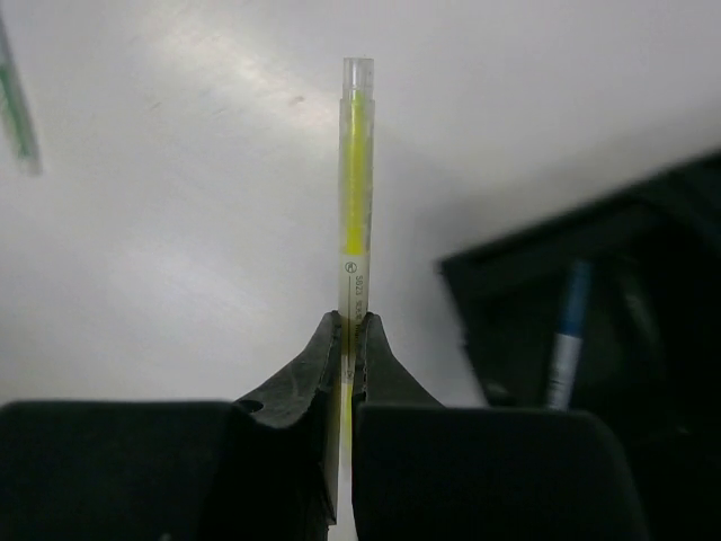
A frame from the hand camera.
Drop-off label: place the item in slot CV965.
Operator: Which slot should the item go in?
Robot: The item should go in slot CV965.
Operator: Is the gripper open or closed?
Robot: The gripper is closed around a clear and yellow pen-like item.
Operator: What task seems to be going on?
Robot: Picking up or moving a pen-like item
Operator: Find the depth of the organizer tray at [676, 215]. Give it in millimetres.
Robot: 199
Operator: Kindly provide the distance between the organizer tray at [676, 215] and point [582, 176]. Give it in millimetres.
Robot: 54
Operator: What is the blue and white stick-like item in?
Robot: The black container
